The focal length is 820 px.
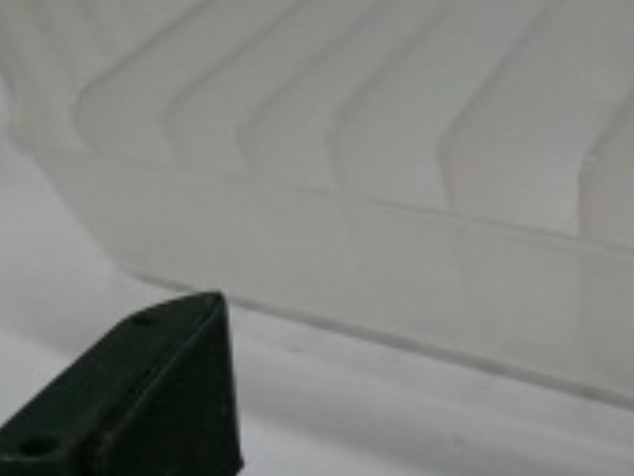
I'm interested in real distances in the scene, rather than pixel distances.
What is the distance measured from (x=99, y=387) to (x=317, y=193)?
0.321 ft

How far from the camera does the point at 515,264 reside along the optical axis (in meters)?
0.15

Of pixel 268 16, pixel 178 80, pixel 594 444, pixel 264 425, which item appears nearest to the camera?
pixel 594 444

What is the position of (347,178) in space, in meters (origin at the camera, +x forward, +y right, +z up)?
(0.176, 0.007, 0.012)

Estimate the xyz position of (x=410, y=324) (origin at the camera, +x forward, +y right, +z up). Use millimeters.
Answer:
(190, 22, -20)

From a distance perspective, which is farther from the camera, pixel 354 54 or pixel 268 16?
pixel 268 16

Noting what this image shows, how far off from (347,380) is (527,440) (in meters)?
0.05

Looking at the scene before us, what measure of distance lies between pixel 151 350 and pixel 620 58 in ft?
0.64

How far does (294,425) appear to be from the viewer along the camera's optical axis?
195 mm

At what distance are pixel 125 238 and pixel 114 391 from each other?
15.9cm

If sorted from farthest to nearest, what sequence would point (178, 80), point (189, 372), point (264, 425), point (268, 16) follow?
1. point (268, 16)
2. point (178, 80)
3. point (264, 425)
4. point (189, 372)

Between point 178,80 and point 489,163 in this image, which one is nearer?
point 489,163

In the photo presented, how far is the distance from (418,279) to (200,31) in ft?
0.35

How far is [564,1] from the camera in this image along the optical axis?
19.8cm

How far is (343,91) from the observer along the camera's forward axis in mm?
200

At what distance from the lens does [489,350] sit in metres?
0.18

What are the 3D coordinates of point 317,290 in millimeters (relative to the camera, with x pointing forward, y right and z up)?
(202, 1, -13)

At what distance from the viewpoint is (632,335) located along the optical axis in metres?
0.15

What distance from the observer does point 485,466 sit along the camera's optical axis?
171 mm

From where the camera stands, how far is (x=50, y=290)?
0.26 metres

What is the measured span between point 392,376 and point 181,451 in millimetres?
119

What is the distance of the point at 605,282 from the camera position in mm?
144

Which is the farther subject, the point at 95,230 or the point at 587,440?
the point at 95,230
